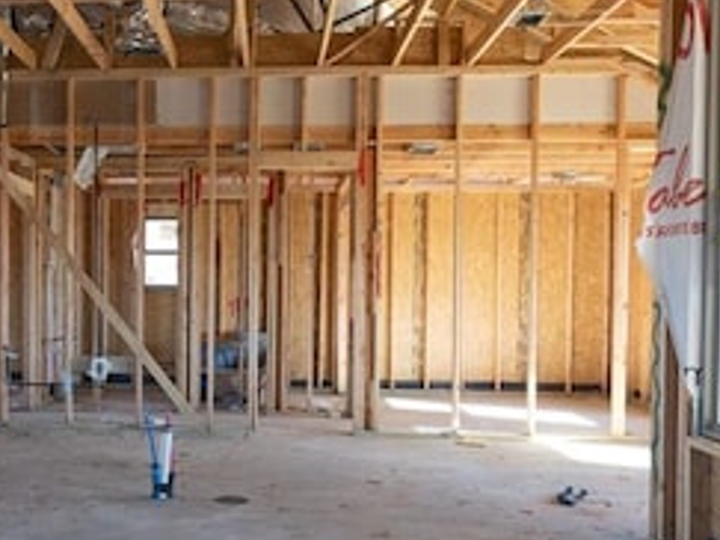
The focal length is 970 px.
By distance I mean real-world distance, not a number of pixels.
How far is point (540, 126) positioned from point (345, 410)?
3401 mm

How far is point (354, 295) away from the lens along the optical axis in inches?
348

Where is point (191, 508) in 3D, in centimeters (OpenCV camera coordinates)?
(-97, 137, 540)

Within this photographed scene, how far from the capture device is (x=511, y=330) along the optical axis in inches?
494

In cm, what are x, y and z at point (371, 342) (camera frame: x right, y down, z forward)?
(7, 65, 869)

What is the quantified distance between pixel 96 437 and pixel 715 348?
5.11 meters

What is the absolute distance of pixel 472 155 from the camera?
9.45m

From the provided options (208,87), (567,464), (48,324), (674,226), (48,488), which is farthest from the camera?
(48,324)

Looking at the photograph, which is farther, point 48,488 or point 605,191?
point 605,191

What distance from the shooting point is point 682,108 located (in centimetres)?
476

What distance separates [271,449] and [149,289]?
213 inches

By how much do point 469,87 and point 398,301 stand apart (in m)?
4.09

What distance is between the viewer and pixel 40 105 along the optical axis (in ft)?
29.3

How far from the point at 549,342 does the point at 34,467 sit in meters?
7.68

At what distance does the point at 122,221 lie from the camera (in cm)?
1221

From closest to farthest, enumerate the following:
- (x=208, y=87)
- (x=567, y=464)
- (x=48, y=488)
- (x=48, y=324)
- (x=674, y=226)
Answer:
(x=674, y=226)
(x=48, y=488)
(x=567, y=464)
(x=208, y=87)
(x=48, y=324)

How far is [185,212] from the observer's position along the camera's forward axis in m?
9.27

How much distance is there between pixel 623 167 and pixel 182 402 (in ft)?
14.3

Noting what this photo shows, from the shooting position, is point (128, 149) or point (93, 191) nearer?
point (128, 149)

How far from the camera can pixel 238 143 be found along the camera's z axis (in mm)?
9020

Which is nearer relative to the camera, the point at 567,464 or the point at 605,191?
the point at 567,464

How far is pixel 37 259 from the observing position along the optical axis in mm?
8840

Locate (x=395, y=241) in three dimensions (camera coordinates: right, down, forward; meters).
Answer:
(0.39, -0.34, 12.45)
